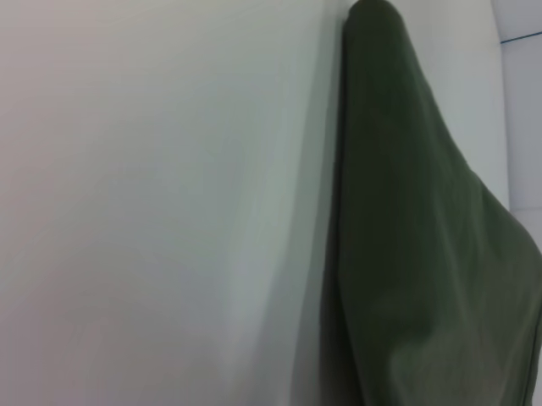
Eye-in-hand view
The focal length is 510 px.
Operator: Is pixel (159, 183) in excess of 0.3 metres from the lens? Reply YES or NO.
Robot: NO
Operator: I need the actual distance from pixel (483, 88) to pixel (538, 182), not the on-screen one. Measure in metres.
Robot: Just about 0.262 metres.
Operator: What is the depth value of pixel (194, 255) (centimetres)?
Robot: Roughly 15.2 centimetres.
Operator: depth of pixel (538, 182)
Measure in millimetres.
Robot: The depth is 917 millimetres.
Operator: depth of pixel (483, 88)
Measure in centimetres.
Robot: About 75.8 centimetres from the camera.
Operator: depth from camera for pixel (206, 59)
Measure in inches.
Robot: It's about 6.7 inches away.
